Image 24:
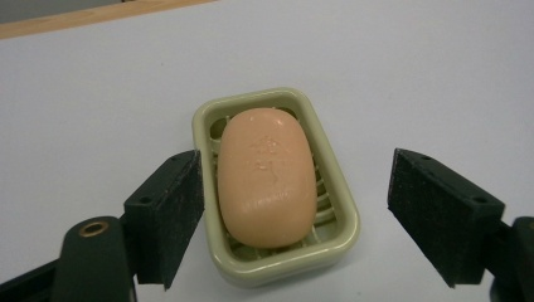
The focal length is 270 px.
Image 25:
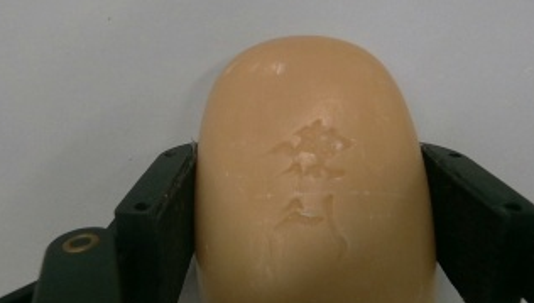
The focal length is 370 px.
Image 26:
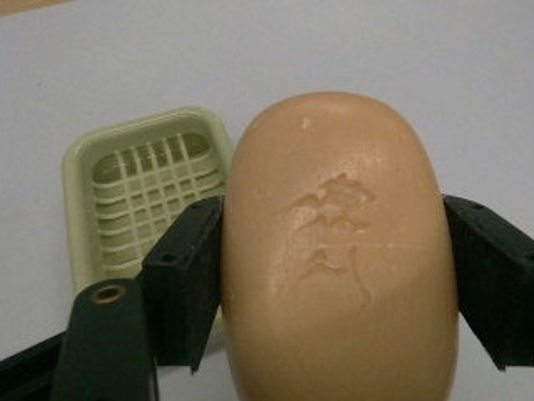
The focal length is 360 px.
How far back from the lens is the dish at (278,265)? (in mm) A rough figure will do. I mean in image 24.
It's about 139 mm away.
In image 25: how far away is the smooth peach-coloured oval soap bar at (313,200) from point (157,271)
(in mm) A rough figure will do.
~33 mm
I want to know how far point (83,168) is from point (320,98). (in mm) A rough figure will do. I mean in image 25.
Straight line: 76 mm.
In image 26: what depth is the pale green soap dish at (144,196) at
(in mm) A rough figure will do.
The depth is 202 mm.
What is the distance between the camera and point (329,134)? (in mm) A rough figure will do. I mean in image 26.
I'd estimate 83 mm.
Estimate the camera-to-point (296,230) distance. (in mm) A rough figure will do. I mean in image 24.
Roughly 145 mm.
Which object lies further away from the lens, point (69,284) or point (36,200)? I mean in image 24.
I think point (36,200).
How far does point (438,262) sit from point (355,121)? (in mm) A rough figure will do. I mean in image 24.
That's roughly 159 mm.
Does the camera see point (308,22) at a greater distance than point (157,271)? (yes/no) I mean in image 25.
yes
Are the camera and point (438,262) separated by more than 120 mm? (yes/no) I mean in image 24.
no
